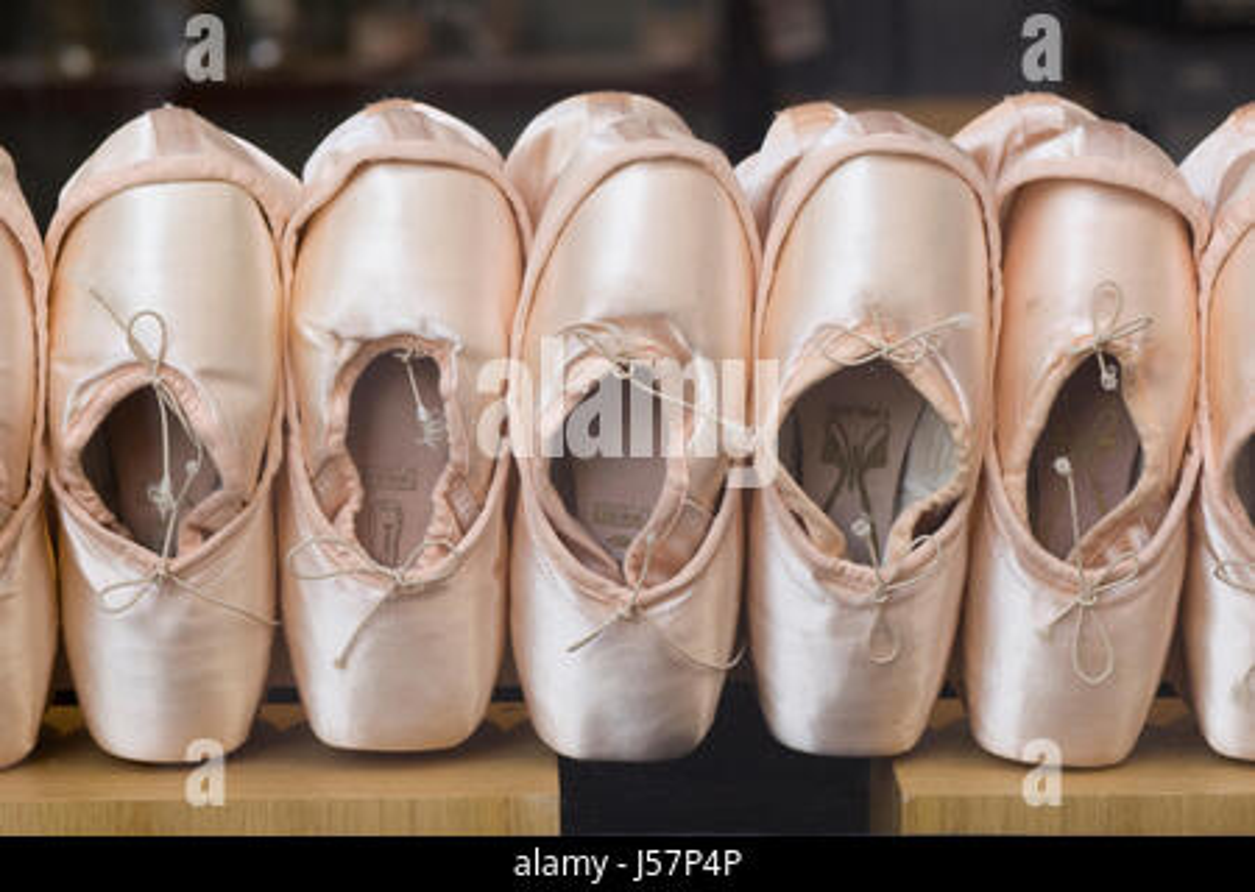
what is distance of the pink satin pointe shoe at <1080, 436> to the camera
Answer in centimeters.
Answer: 88
what is distance of point <891, 597> to the camera
Answer in centimeters.
Answer: 84
what is distance of point <871, 767> to the camera
Answer in centimeters.
Answer: 88
